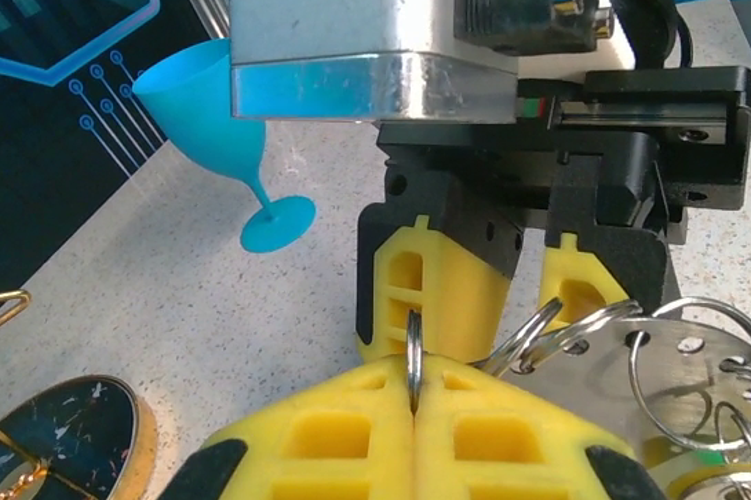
The left-right offset of the perforated metal plate at (587,391) with respect to the end effector is 37 millimeters right.
From the hand camera's perspective, the perforated metal plate at (587,391) is offset from the gripper centerline by 18 millimeters down.
The photo places the perforated metal plate at (587,391) at a depth of 115 millimeters.
